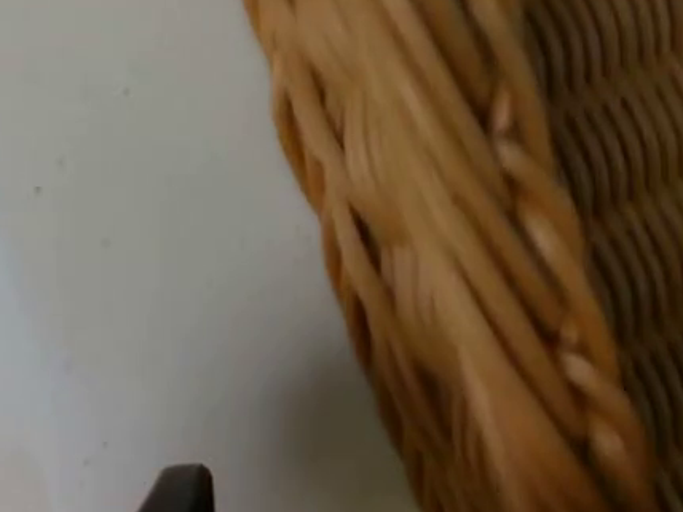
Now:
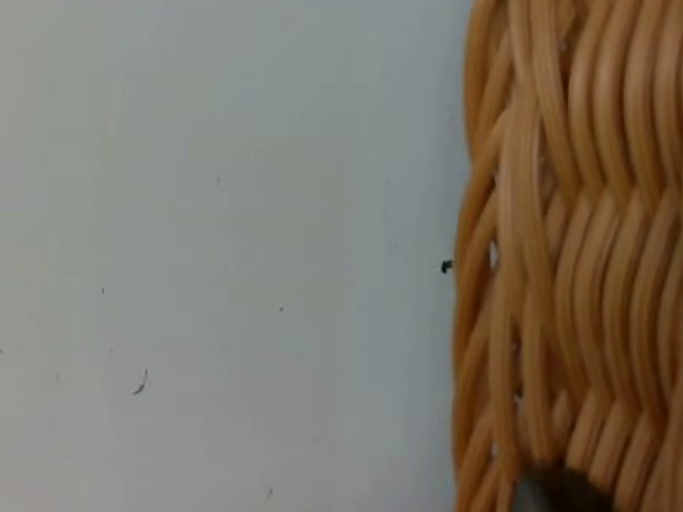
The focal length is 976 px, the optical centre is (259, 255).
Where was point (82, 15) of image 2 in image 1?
out of view
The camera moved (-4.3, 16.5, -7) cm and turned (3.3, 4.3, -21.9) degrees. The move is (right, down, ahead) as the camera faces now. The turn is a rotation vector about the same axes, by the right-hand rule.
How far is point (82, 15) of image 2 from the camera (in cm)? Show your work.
In image 1: out of view, so can't triangulate
Estimated depth ≈ 20.6 cm
